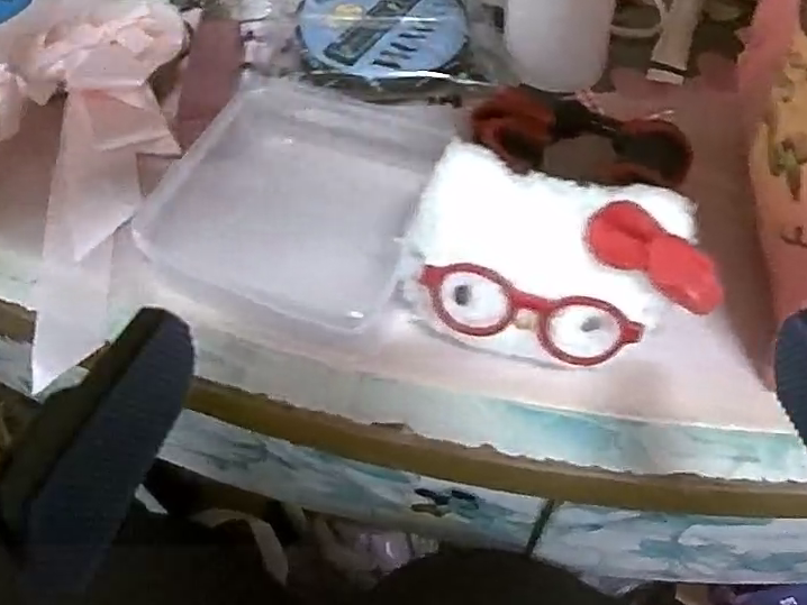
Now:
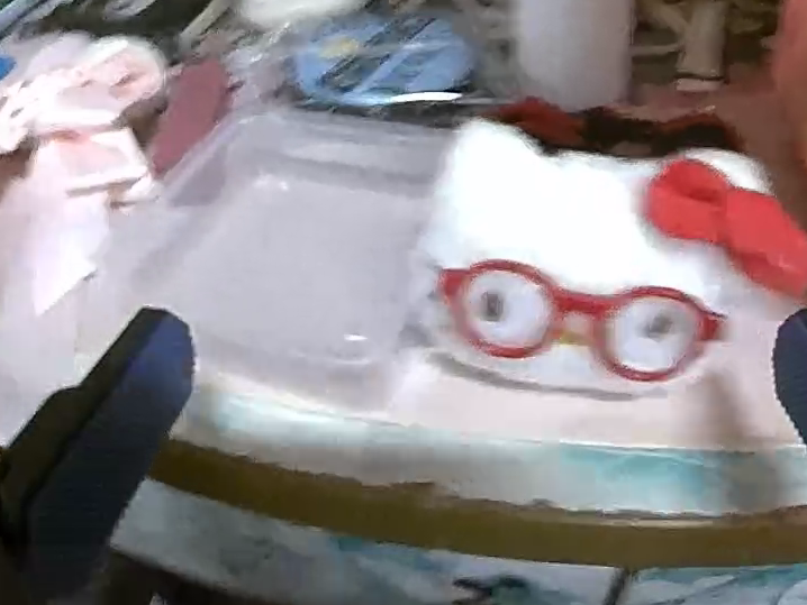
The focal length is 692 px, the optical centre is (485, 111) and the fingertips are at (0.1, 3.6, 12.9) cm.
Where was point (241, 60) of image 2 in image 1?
[253, 8]
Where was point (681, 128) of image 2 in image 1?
[641, 131]
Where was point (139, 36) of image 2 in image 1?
out of view
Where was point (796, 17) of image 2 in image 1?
[765, 26]
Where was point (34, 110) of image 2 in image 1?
[64, 67]
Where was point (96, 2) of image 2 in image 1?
out of view
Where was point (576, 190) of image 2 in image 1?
[536, 212]
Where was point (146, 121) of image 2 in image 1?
[167, 73]
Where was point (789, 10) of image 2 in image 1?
[761, 16]
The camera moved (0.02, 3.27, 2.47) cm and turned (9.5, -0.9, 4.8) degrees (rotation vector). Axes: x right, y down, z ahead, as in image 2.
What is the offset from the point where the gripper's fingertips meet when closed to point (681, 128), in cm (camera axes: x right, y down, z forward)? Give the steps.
Same point in image 1: (641, 131)
Lens distortion: small
Corrected for the turn = (641, 131) rotated by (-9.5, 0.9, -4.8) degrees = (661, 234)
Disparity in y = 234 - 128 = 106 px
Pixels from centre = 234 - 111 = 123 px
Depth = (focal length * move down - pixels from centre * move ahead) / disparity = (692 * 3.27 - 123 * 2.47) / 106 = (2262.84 - 303.81) / 106 = 1959.03 / 106 = 18.5 cm
Right of the camera ~ 5.4 cm
Down from the camera ~ 0.5 cm
Offset = (right, down, depth) - fingertips = (5.4, 0.5, 18.5) - (0.1, 3.6, 12.9) = (5.3, -3.1, 5.6) cm
Between the fingers? no
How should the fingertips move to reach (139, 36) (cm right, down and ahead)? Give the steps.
Same point in image 1: out of view, so can't triangulate
Depth ~ 26.5 cm
Right of the camera ~ -14.6 cm
Down from the camera ~ -3.2 cm
Offset = (right, down, depth) - fingertips = (-14.6, -3.2, 26.5) - (0.1, 3.6, 12.9) = (-14.7, -6.8, 13.6) cm
Between the fingers? no
